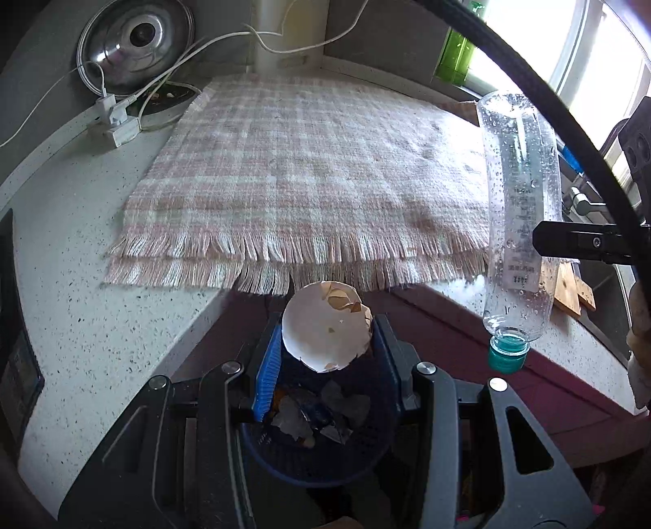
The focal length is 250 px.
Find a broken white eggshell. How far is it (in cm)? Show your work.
Position in the image: (326, 326)
Edge pixels: (299, 289), (351, 362)
Span in pixels = sqrt((351 - 299)**2 + (362 - 289)**2) = 90 px
Actual span ~ 4.2 cm
Distance from the camera = focal length * actual span / span in pixels = 250 * 4.2 / 90 = 11.7 cm
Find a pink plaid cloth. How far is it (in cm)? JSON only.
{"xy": [309, 163], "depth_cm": 25.9}
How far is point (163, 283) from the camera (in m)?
0.17
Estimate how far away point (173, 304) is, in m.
0.16
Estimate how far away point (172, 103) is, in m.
0.34
